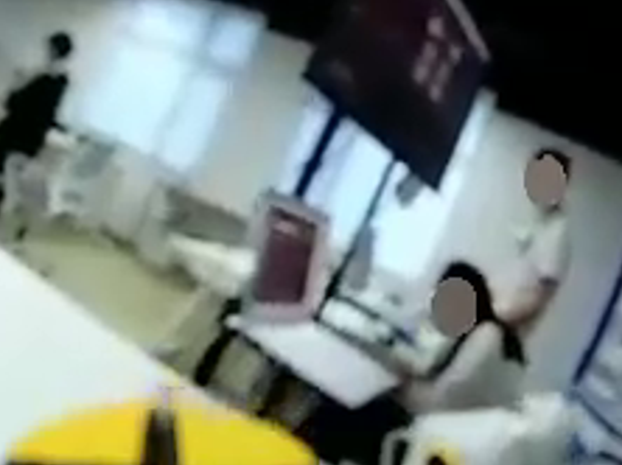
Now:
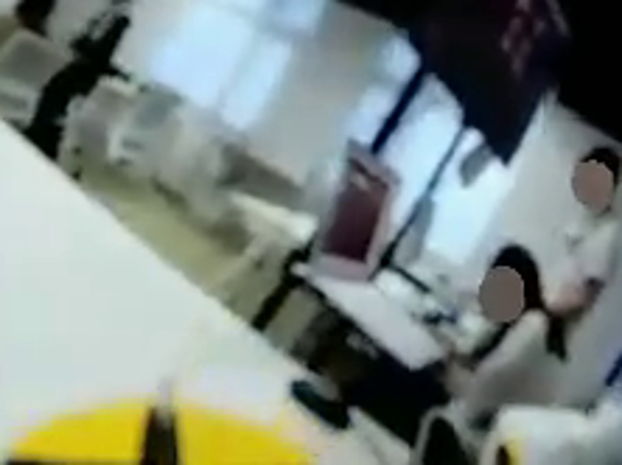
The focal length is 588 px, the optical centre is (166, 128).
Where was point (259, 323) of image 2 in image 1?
[201, 377]
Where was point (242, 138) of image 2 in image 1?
[183, 179]
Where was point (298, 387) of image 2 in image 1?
hidden
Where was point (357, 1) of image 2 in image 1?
[286, 30]
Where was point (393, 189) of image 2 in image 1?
[323, 227]
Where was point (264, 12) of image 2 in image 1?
[196, 50]
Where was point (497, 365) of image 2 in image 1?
[454, 379]
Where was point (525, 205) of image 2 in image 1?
[466, 219]
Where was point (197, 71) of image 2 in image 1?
[133, 115]
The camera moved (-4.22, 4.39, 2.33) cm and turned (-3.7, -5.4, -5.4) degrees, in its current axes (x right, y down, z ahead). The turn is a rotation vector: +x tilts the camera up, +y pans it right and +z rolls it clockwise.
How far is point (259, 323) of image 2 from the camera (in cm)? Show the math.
Same point in image 1: (201, 377)
Lens distortion: too large to triangulate
Depth ≈ 108.5 cm
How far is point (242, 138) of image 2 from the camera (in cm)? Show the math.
Same point in image 1: (183, 179)
Lens distortion: small
Corrected for the turn = (183, 179) rotated by (3.7, 5.4, 5.4) degrees = (235, 145)
Parallax in x = 235 − 242 = -7 px, too small to triangulate
Depth ≈ 501.3 cm
